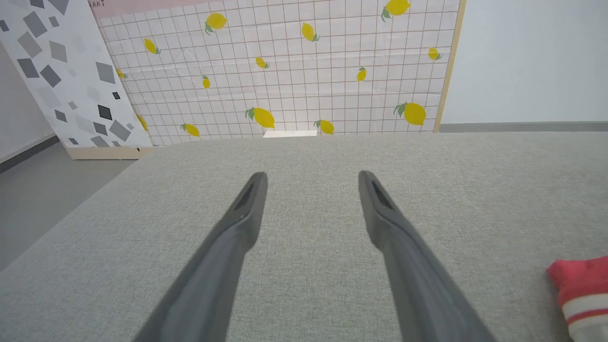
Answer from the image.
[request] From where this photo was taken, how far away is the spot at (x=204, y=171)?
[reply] That's 35.8 centimetres.
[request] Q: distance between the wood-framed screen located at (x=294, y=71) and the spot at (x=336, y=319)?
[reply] It comes to 80.7 centimetres.
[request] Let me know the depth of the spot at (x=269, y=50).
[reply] About 80.7 centimetres from the camera.
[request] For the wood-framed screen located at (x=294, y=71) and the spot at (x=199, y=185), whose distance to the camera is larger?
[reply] Probably the wood-framed screen located at (x=294, y=71).
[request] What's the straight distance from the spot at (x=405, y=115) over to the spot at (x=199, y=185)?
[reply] Best guess: 79.8 centimetres.
